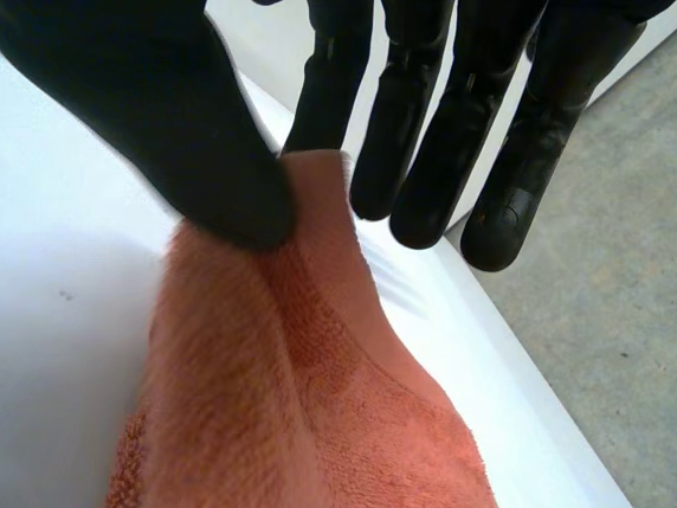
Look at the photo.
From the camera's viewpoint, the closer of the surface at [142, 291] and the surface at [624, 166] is the surface at [142, 291].
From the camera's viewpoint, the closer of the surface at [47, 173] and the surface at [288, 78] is the surface at [47, 173].
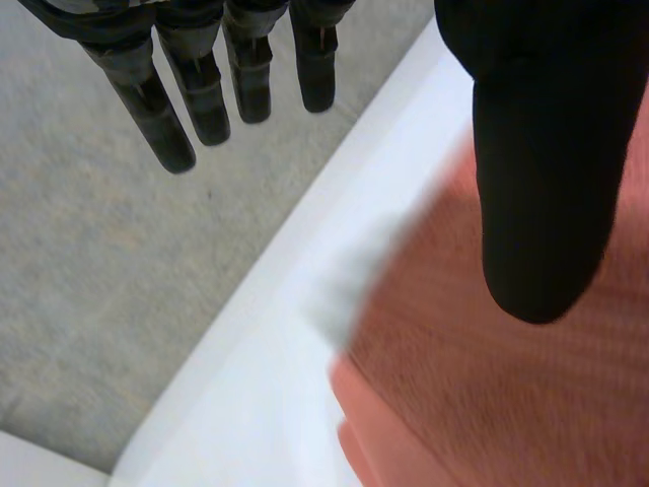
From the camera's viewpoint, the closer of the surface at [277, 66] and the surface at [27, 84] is the surface at [27, 84].
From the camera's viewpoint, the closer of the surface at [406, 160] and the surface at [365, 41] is the surface at [406, 160].
